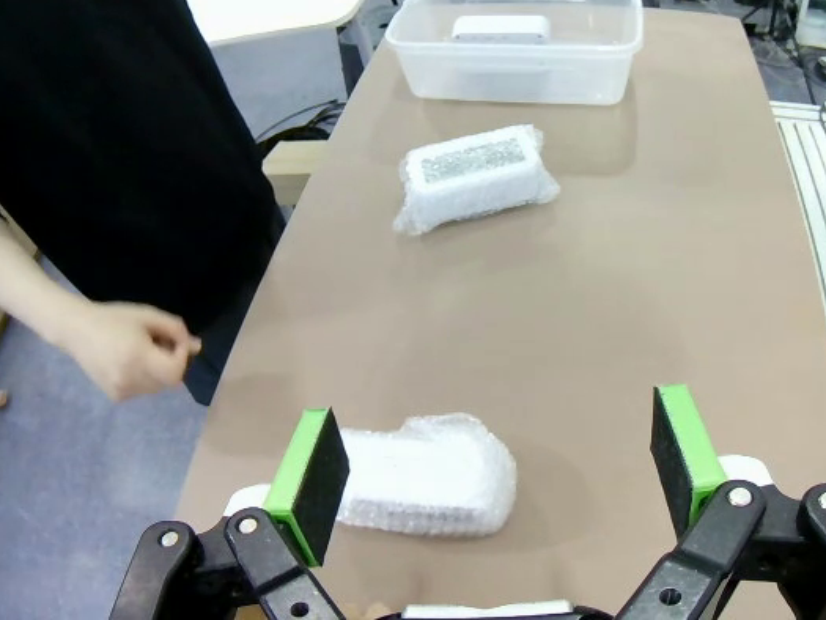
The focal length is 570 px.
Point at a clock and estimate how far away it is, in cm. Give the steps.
Pixel: (499, 27)
Opposite edges: (453, 29), (549, 29)
Apparent span = 549 - 453 = 96 px
Real span ~ 13.1 cm
Distance = focal length * real span / apparent span = 570 * 13.1 / 96 = 77.8 cm
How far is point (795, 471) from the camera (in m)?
0.418
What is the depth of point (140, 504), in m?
1.343
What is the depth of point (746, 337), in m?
0.503
